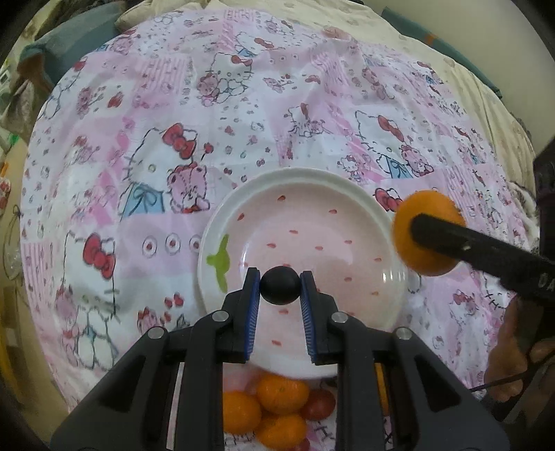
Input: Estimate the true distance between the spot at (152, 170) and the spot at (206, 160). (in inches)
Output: 2.5 inches
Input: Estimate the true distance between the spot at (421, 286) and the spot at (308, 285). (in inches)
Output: 7.3 inches
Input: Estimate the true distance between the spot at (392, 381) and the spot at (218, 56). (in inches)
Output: 17.5 inches
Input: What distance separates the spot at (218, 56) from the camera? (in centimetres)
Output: 28.3 centimetres
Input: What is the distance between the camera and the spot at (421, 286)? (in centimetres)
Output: 20.1 centimetres
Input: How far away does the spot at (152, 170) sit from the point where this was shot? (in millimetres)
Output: 196 millimetres
